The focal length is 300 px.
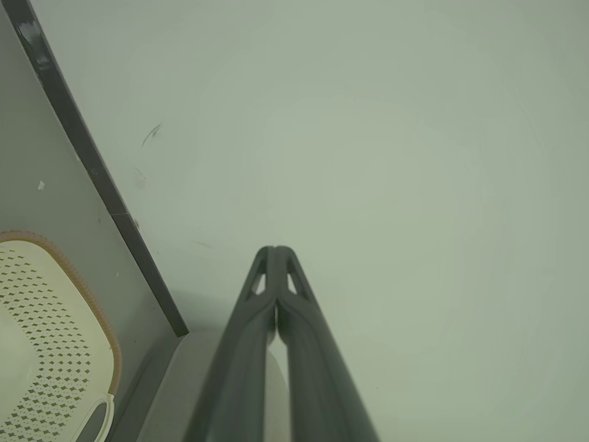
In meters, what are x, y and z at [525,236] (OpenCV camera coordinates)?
(0.432, 0.030, 0.570)

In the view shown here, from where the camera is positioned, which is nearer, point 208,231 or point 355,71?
point 355,71

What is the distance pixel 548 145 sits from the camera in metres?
0.476

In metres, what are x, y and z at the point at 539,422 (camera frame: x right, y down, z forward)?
(0.749, 0.616, 0.913)

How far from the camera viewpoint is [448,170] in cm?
52.2

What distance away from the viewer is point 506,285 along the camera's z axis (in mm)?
637

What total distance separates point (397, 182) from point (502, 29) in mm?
261

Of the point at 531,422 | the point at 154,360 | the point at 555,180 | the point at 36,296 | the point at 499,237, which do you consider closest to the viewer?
the point at 36,296

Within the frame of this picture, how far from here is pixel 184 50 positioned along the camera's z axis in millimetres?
457

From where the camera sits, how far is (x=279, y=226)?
0.626m

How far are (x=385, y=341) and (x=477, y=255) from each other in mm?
328

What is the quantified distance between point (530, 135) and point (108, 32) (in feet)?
2.258

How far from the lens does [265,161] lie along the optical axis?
55.0cm

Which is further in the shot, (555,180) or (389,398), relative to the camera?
(389,398)

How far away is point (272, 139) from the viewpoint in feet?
1.723

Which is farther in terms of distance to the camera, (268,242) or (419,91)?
(268,242)

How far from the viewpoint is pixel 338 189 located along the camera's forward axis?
567mm

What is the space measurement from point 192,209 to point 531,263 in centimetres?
68.8

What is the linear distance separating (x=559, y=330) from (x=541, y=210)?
34.9 centimetres

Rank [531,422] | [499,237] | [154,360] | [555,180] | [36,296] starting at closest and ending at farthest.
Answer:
1. [36,296]
2. [555,180]
3. [499,237]
4. [154,360]
5. [531,422]

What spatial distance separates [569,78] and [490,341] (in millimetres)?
589

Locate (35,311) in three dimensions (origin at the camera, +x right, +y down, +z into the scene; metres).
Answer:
(-0.375, 0.132, 0.409)

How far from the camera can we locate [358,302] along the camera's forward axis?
72.1cm
